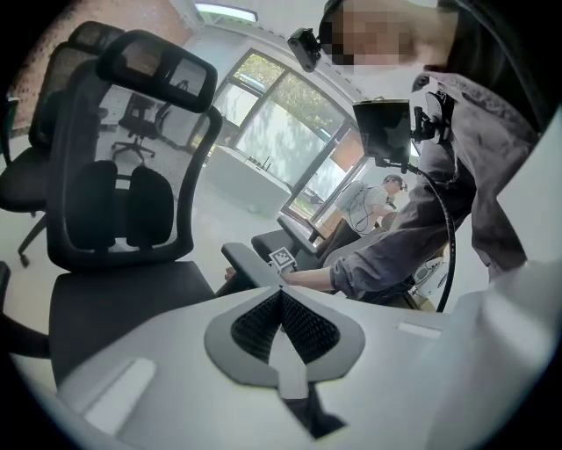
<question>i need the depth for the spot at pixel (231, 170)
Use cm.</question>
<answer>About 196 cm.</answer>
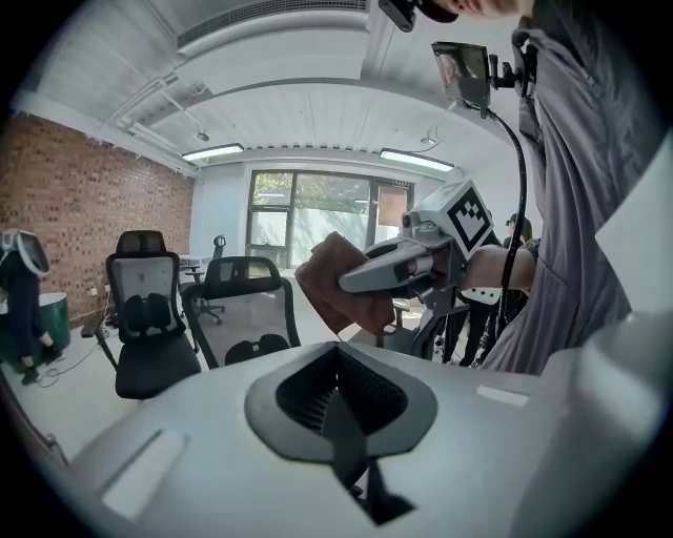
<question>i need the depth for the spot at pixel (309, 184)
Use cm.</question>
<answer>About 314 cm.</answer>
